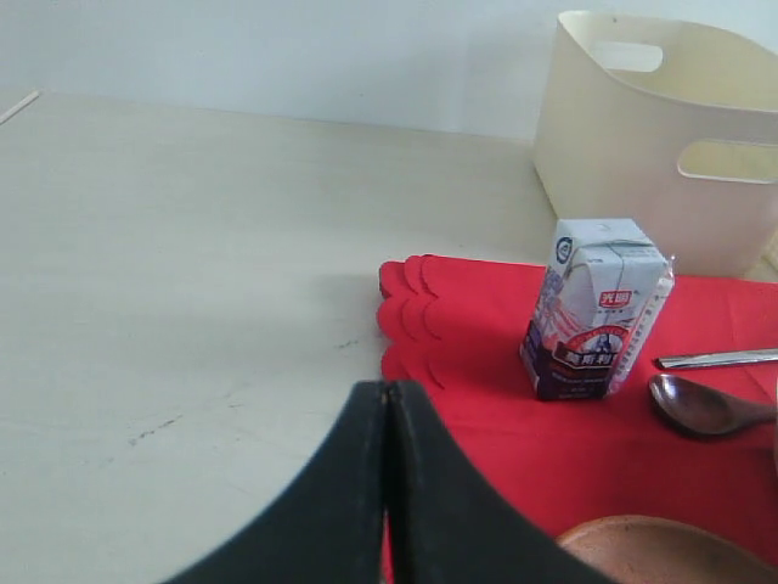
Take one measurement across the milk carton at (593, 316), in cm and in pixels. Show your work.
Actual span ≈ 10.6 cm
Opposite edges: (569, 398), (622, 219)
Span in pixels = √((622 − 569)² + (398 − 219)²) = 187 px
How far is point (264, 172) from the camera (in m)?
0.571
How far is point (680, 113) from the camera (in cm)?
38.3
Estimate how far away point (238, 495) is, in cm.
29.6
